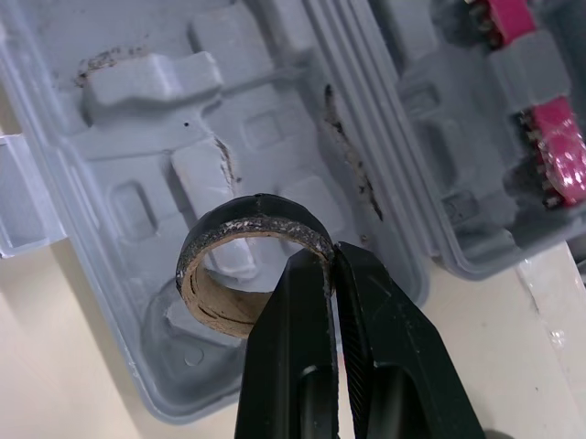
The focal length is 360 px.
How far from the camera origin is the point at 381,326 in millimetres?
65

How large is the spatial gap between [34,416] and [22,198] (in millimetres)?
82

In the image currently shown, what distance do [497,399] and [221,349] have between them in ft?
0.426

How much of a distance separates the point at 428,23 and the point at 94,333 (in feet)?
0.602

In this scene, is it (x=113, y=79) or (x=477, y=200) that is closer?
(x=113, y=79)

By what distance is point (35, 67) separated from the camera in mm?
129

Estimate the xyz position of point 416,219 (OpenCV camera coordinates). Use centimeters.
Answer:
(4.9, 0.0, 14.4)

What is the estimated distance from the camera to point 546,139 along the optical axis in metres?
0.158

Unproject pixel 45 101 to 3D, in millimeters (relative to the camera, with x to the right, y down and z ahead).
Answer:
(-88, -42, 127)

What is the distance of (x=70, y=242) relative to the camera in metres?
0.134

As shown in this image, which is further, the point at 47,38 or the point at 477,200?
the point at 477,200

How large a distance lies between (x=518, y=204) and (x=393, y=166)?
0.218ft

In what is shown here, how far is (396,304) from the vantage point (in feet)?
0.231

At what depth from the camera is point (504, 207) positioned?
6.34 inches

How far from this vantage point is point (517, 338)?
0.552 ft

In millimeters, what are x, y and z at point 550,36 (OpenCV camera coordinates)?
(111, -79, 155)

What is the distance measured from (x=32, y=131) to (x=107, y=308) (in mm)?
66

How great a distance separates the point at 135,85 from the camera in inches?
5.29

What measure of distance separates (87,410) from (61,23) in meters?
0.147

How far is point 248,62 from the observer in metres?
0.143

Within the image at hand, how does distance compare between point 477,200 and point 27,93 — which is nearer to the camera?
point 27,93
